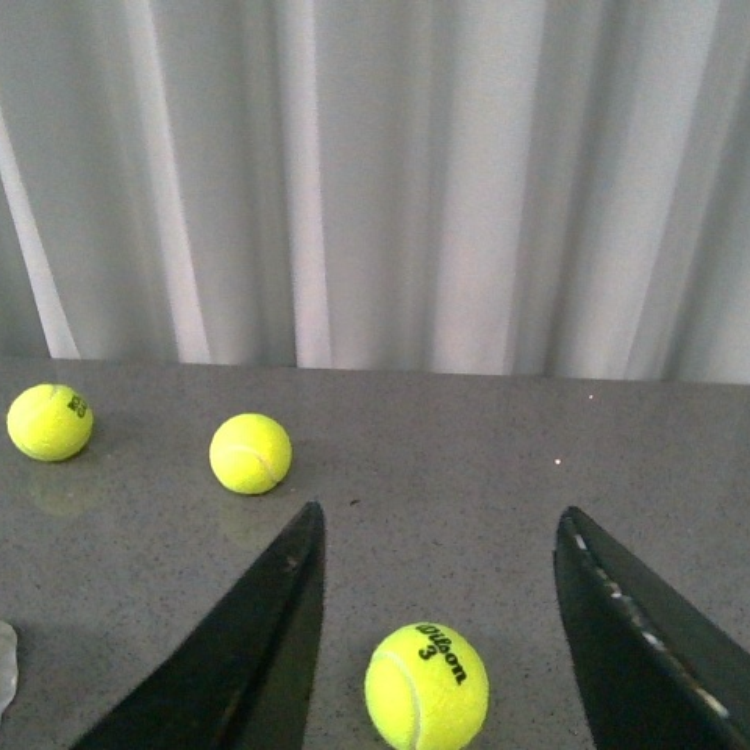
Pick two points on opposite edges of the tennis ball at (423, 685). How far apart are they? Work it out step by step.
Real span: about 6.7 cm
Edges: (364, 685), (488, 685)
Span in the image = 488 - 364 = 124 px
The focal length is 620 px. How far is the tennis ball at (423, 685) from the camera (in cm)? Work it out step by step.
Depth = focal length * real span / span in the image = 620 * 6.7 / 124 = 33.5 cm
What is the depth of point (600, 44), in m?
0.559
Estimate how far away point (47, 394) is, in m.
0.537
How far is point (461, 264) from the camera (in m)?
0.657
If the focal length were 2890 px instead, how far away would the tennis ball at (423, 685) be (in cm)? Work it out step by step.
Depth = focal length * real span / span in the image = 2890 * 6.7 / 124 = 156.2 cm
